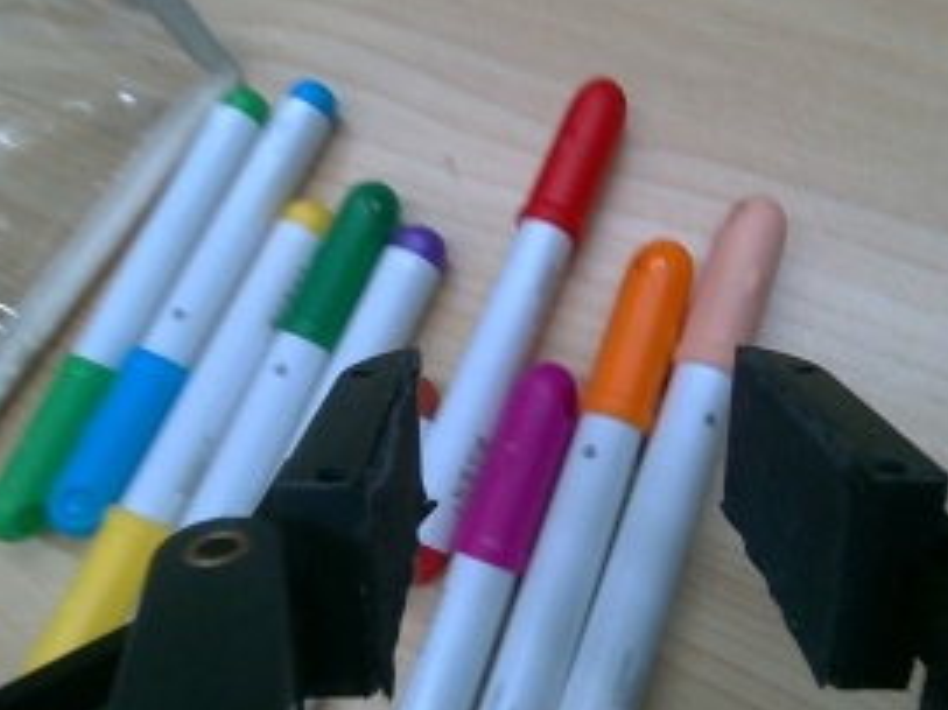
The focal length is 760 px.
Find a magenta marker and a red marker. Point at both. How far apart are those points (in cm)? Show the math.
Magenta marker: pixel (526, 459), depth ≈ 17.1 cm
Red marker: pixel (568, 162), depth ≈ 19.3 cm
Offset across the image ≈ 7.3 cm
Depth offset = 19.3 - 17.1 = 2.2 cm
Total distance = sqrt(offset across the image^2 + depth offset^2) = sqrt(7.3^2 + 2.2^2) = 7.6 cm
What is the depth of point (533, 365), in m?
0.193
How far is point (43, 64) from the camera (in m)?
0.251
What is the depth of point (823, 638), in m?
0.077
